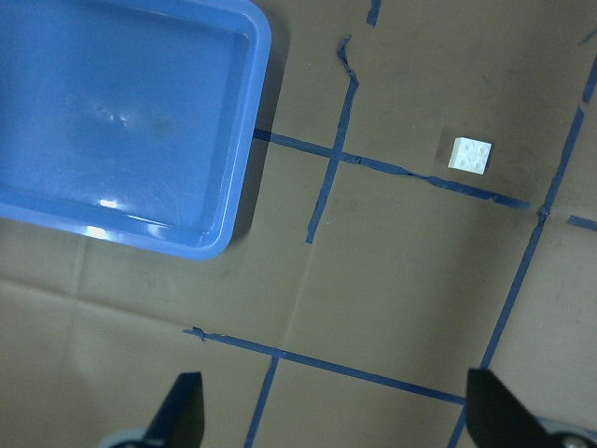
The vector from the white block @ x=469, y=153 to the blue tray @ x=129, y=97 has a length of 36 cm.
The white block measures 4 cm across.
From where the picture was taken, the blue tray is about 46 cm away.
